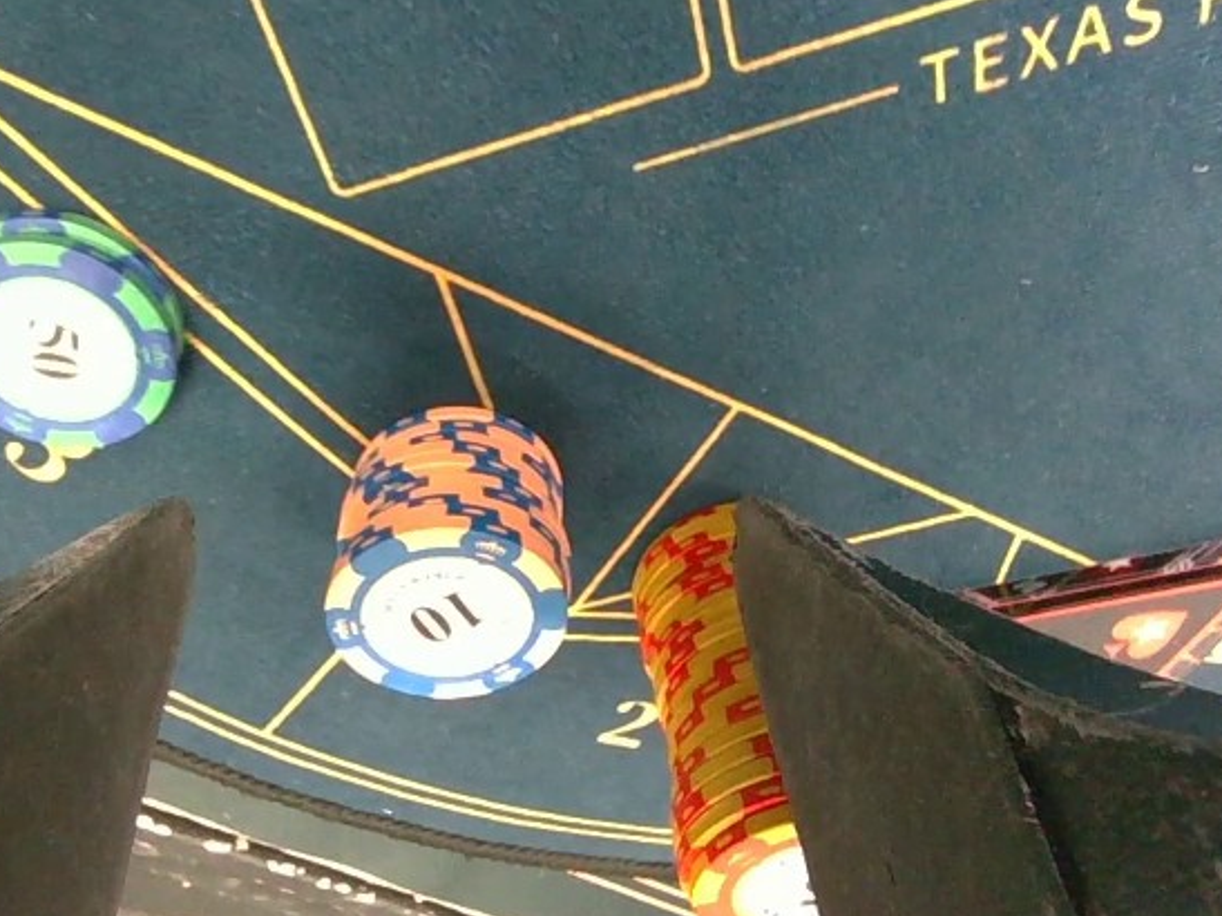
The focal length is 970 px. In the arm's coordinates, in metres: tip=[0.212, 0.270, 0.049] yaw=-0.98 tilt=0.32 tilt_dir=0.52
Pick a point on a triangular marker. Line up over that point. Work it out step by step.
Triangular marker: at (1156, 599)
Going straight down, the gripper lands at: (456, 556)
Gap right in the picture ≈ 0.145 m
Gap up in the picture ≈ -0.036 m
Picture right, in the arm's axes = (cos(yaw), sin(yaw)) = (cos(-0.98), sin(-0.98)) = (0.557, -0.830)
Picture up, in the arm's axes = (-sin(yaw), cos(yaw)) = (0.830, 0.557)
Move = gap right × picture right + gap up × picture up = 0.145 × (0.557, -0.830) + (-0.036) × (0.830, 0.557) = (0.051, -0.140) m
Goal = tip + move = (0.212, 0.270) + (0.051, -0.140) = (0.263, 0.130) m
Distance to move = √(0.051² + (-0.140)²) = 0.149 m
Lined up already (within 0.02 m)? 0.149 ≥ 0.02, so no
